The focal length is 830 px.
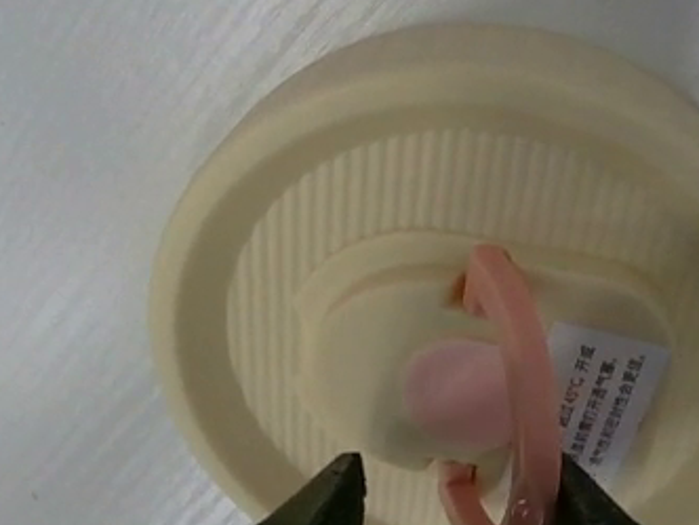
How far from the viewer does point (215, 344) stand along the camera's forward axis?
0.16 m

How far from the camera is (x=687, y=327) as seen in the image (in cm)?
12.9

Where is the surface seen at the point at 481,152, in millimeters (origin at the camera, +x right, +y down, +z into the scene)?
(20, -16, 126)

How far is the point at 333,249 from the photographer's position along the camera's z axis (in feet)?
0.46

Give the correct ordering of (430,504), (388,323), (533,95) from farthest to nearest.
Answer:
1. (430,504)
2. (388,323)
3. (533,95)

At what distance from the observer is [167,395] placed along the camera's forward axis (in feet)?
0.53

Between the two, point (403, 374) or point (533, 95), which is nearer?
point (533, 95)

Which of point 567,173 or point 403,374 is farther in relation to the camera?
point 403,374

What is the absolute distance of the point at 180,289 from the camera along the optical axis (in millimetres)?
148

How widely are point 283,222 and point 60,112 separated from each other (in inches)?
1.90

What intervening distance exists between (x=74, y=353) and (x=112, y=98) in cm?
6.1

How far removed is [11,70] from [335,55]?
59 mm

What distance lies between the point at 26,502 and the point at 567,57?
0.568 ft

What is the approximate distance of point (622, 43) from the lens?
127 millimetres

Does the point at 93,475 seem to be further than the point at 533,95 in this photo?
Yes

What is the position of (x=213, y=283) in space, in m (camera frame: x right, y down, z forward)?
(-0.023, 0.004, 0.148)

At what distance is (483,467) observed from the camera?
0.15 m

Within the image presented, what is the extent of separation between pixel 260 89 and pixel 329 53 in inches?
0.55

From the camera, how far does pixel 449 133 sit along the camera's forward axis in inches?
4.93

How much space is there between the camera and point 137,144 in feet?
0.51

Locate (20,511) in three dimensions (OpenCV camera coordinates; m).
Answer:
(-0.084, 0.064, 0.218)

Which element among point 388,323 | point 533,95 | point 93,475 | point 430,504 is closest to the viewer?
point 533,95

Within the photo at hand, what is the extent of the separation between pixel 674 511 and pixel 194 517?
0.12m
